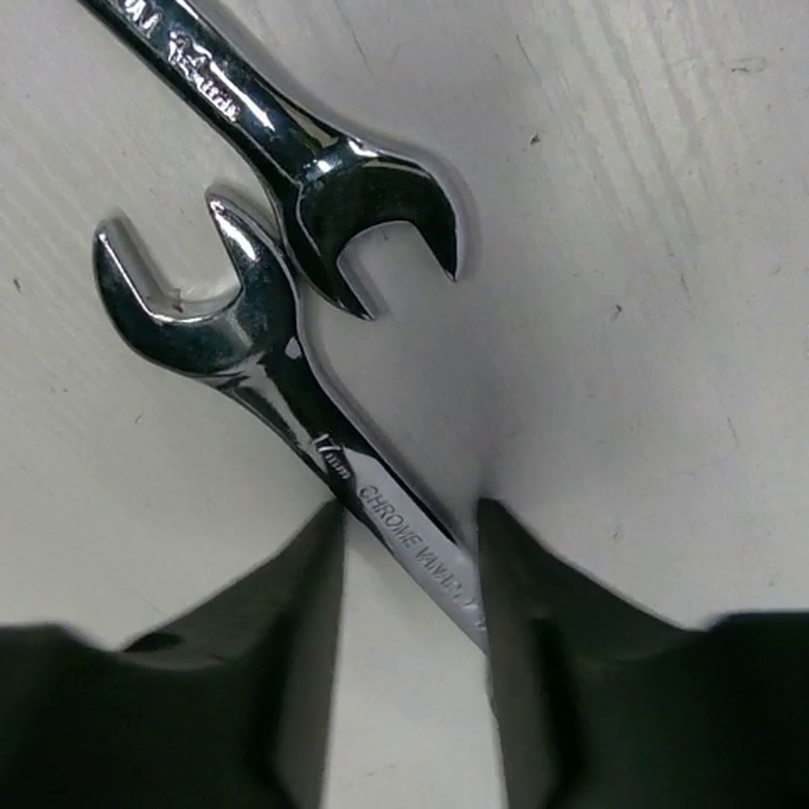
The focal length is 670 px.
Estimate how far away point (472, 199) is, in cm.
10.4
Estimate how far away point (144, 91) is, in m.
0.095
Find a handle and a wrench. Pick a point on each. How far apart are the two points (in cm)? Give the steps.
Handle: at (278, 135), depth ≈ 9.6 cm
Wrench: at (240, 344), depth ≈ 11.7 cm
Offset in the image plane ≈ 3.1 cm
Depth offset = 11.7 - 9.6 = 2.1 cm
Distance = √(offset in the image plane² + depth offset²) = √(3.1² + 2.1²) = 3.7 cm
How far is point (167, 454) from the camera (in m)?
0.137
